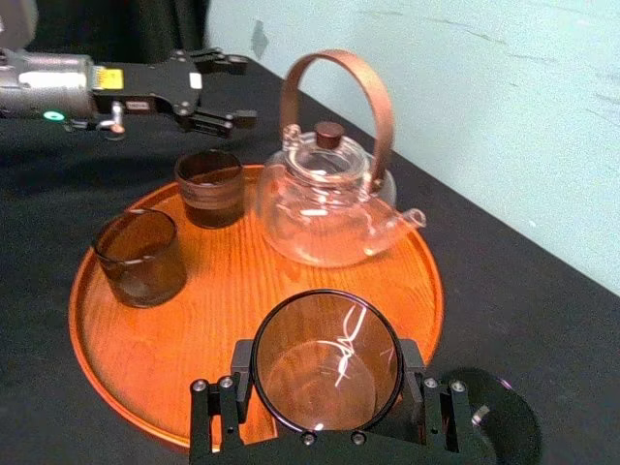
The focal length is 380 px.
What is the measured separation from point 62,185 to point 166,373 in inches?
12.32

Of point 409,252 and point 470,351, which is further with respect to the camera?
point 409,252

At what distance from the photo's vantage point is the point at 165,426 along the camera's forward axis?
25.9 centimetres

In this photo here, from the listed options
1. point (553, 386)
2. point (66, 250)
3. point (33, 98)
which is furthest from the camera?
point (66, 250)

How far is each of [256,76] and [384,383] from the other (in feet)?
2.382

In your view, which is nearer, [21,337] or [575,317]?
[21,337]

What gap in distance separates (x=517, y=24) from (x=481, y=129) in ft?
0.360

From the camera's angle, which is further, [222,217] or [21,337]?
[222,217]

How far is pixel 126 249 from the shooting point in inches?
13.78

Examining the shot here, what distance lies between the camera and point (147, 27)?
2.924 ft

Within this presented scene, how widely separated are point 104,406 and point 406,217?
269 millimetres

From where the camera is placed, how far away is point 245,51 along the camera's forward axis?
0.861m

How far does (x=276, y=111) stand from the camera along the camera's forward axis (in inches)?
25.63

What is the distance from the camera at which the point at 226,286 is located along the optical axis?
357 mm

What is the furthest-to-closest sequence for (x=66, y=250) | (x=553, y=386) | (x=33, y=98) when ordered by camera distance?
(x=66, y=250)
(x=33, y=98)
(x=553, y=386)

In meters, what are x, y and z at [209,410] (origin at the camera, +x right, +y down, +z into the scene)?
(-0.040, 0.067, 0.148)

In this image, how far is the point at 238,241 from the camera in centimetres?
40.4

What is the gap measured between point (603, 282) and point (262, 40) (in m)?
0.726

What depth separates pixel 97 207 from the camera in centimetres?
43.7

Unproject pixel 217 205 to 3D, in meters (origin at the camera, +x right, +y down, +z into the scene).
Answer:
(-0.097, -0.034, 0.393)

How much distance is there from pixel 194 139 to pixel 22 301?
318 millimetres

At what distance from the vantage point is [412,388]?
0.514ft

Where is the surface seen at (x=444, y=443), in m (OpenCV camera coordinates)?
(0.048, 0.075, 0.138)
